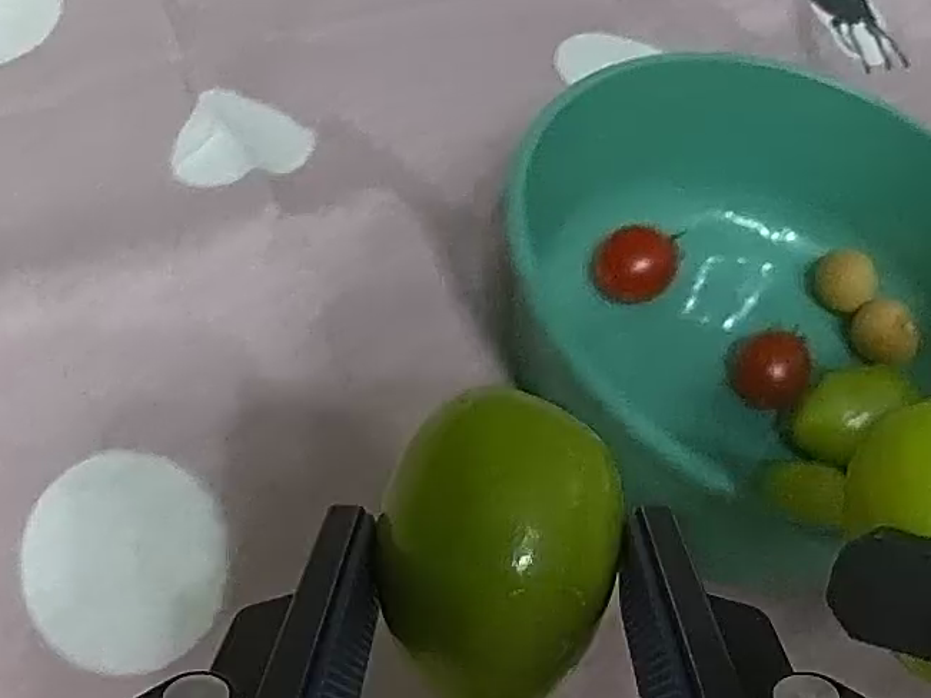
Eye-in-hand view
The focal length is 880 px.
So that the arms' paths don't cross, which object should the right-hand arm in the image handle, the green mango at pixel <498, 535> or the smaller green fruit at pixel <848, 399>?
The smaller green fruit.

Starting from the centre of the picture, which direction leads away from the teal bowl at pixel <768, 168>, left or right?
Left.

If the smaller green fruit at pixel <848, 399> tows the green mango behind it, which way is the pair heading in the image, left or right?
Right.

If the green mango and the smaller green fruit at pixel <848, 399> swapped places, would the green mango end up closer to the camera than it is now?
No.

